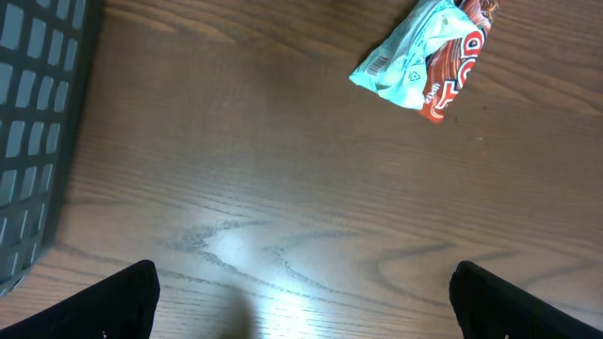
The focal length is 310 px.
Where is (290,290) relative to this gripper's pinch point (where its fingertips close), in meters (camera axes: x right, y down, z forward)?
(-0.014, 0.102, 0.250)

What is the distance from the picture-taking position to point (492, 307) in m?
0.075

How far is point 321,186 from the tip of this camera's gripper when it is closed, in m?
0.245

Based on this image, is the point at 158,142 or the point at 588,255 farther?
the point at 588,255

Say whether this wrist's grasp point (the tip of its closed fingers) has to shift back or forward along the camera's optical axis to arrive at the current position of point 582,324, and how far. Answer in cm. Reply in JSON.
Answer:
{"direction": "back", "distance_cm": 3.7}

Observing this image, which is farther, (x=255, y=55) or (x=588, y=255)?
(x=588, y=255)

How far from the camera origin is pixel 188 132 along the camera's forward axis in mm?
319

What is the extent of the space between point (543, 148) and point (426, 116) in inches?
6.16

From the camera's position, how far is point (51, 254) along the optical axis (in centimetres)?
31.5

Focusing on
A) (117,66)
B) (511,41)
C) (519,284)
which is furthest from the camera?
(519,284)

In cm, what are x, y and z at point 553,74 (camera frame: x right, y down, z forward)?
(29.3, -11.2, 35.6)

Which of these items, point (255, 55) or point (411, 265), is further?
point (411, 265)

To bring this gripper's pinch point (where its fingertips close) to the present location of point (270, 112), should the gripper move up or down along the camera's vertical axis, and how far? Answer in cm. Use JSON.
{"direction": "up", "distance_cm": 9.5}

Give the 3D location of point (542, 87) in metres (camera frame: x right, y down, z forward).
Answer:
(0.280, -0.098, 0.356)

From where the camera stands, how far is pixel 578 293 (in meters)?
0.384

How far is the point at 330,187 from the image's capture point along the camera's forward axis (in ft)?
1.115

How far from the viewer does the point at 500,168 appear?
359 millimetres

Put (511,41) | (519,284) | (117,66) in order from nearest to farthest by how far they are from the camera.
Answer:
(117,66) < (511,41) < (519,284)

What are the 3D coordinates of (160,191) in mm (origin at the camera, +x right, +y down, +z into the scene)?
(-151, 23, 321)

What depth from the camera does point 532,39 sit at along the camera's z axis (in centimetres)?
35.0

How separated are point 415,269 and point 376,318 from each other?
74mm

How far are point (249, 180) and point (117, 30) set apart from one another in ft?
0.654

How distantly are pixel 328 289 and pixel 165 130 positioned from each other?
250 millimetres

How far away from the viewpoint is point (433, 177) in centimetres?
35.1

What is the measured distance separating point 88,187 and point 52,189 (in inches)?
1.34

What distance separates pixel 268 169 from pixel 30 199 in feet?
0.672

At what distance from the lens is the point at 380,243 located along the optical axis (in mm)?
352
